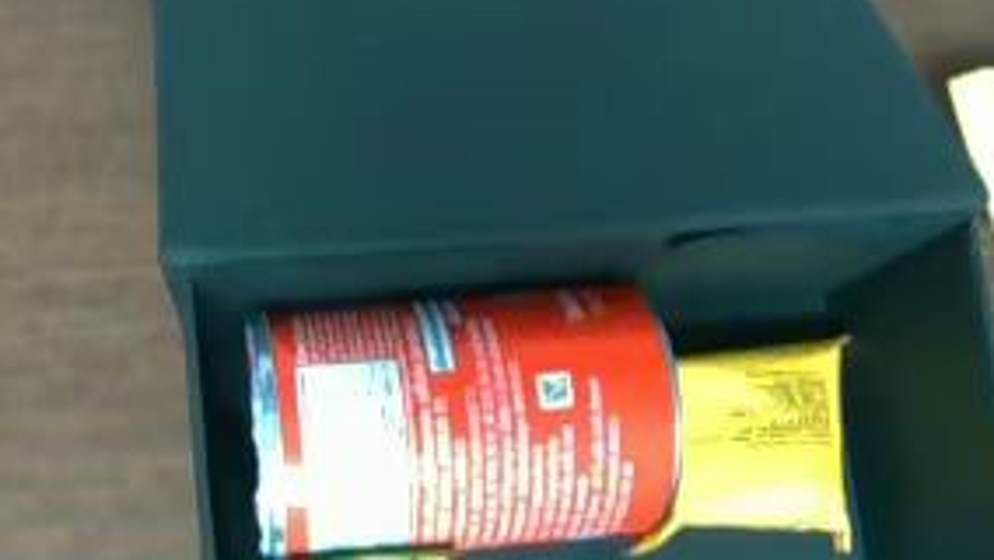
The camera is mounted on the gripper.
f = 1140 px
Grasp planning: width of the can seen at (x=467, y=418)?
61 mm.
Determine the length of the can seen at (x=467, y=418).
99 mm.
